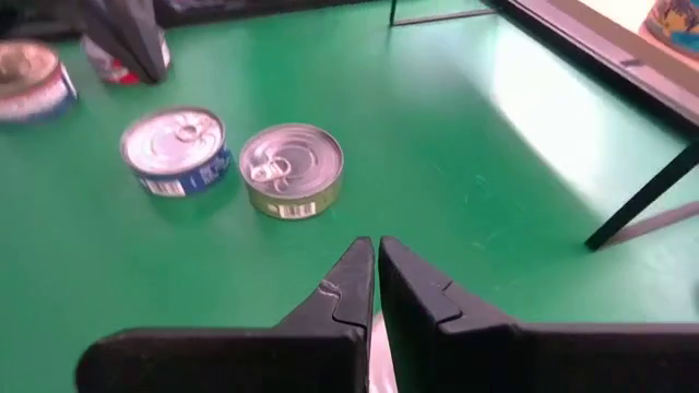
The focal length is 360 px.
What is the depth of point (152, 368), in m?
0.034
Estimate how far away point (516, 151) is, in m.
0.362
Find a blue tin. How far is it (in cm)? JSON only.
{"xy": [175, 152], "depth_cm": 29.5}
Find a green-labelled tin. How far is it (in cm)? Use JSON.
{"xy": [291, 169], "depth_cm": 29.0}
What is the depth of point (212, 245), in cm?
27.6
